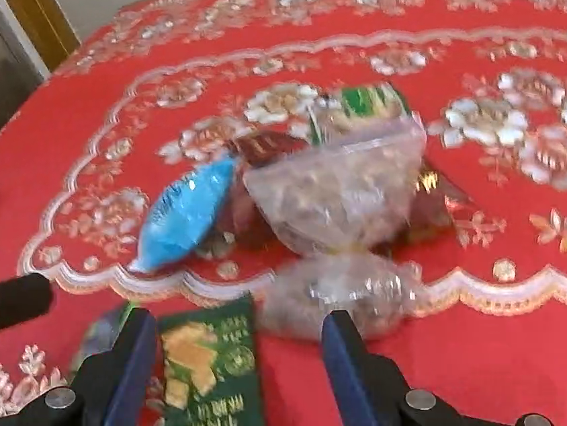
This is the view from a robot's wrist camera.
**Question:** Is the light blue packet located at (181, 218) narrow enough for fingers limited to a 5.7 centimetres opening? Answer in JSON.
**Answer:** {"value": true}

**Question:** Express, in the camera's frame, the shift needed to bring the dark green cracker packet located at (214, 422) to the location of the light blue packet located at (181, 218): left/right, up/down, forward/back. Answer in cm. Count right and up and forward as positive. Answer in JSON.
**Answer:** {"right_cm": -2.2, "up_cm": 8.9, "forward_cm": 6.6}

